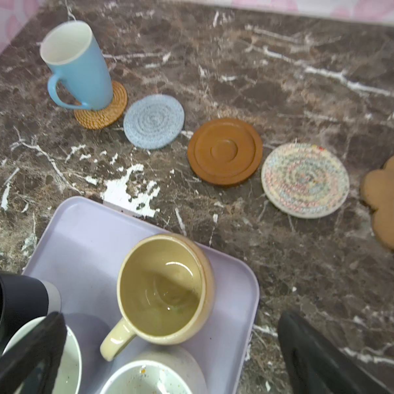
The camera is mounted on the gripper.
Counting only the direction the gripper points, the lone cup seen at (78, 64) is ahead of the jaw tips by 30.7 cm.
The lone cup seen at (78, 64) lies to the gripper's left.
